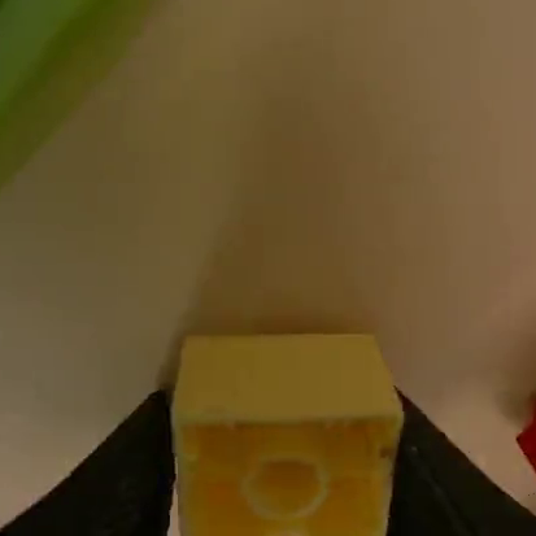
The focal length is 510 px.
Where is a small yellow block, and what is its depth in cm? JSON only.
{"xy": [288, 419], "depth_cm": 6.8}
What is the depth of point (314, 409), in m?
0.07
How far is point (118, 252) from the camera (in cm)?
8.6
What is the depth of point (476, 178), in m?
0.08
